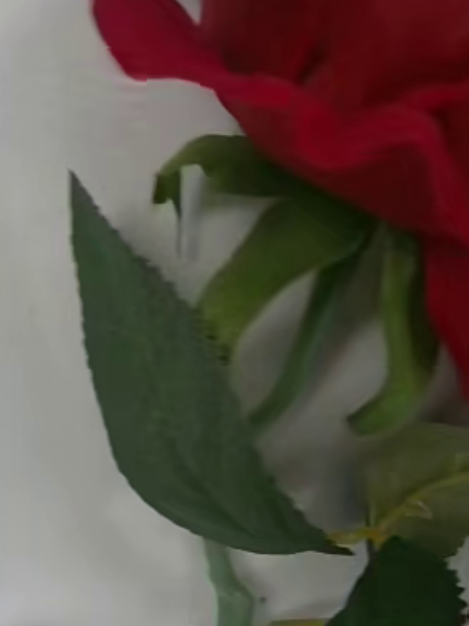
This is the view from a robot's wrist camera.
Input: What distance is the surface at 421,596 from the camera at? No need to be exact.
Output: It's roughly 9cm from the lens.
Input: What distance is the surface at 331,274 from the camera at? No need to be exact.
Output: It's roughly 12cm from the lens.
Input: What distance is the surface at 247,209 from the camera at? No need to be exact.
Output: It's roughly 12cm from the lens.
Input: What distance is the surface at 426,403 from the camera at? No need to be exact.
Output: It's roughly 13cm from the lens.
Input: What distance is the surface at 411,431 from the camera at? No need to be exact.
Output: It's roughly 12cm from the lens.
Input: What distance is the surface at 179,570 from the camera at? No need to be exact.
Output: It's roughly 12cm from the lens.
